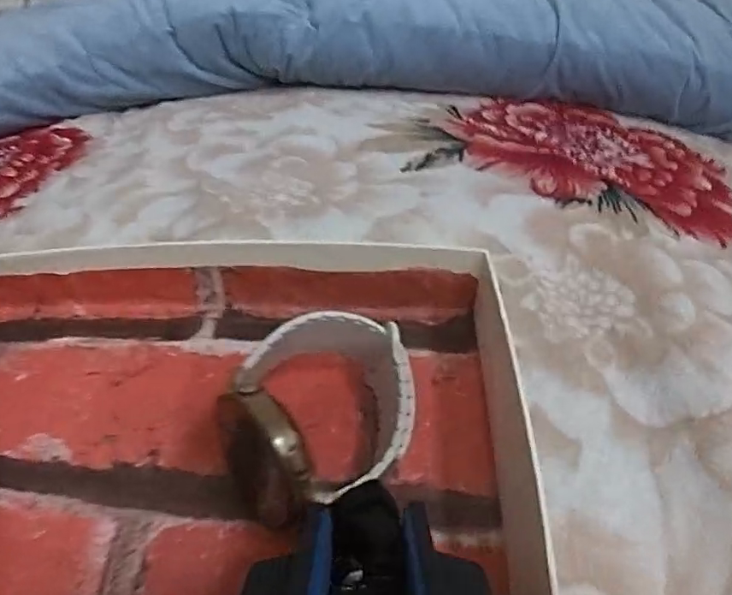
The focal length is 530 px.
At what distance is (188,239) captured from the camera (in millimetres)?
285

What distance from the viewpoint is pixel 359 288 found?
226 mm

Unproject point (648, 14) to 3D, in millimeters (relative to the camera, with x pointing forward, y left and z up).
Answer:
(464, -307, 328)

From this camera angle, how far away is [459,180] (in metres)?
0.34

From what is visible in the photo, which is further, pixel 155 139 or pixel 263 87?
pixel 263 87

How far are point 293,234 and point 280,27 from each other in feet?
1.01

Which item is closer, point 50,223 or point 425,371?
point 425,371

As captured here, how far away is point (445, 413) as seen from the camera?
0.19 metres

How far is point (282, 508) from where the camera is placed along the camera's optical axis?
13.8 cm

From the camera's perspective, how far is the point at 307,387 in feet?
0.64

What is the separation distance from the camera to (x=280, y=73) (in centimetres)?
50.1

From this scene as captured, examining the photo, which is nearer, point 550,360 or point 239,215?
point 550,360

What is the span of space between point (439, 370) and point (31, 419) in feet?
0.56

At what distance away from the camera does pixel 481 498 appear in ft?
0.52

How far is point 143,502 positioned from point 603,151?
0.41m

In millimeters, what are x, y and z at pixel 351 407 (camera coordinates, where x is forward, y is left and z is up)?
(188, 5, -40)

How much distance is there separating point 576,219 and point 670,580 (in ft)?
0.69

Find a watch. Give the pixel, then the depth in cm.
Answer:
[277, 460], 13.6 cm

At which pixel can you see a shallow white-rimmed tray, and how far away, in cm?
(521, 400), 15.1 cm

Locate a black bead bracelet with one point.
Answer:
(367,588)
